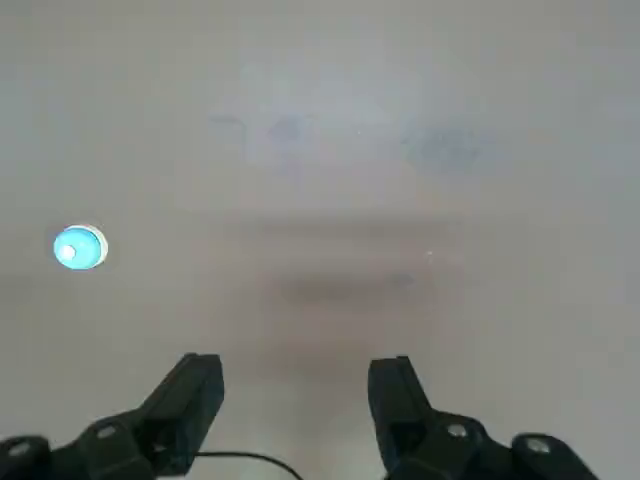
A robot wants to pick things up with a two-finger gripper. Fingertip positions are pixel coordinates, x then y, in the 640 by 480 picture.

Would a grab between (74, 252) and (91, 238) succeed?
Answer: No

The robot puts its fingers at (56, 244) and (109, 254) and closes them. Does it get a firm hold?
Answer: Yes

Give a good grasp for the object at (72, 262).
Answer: [[69, 218], [97, 272]]

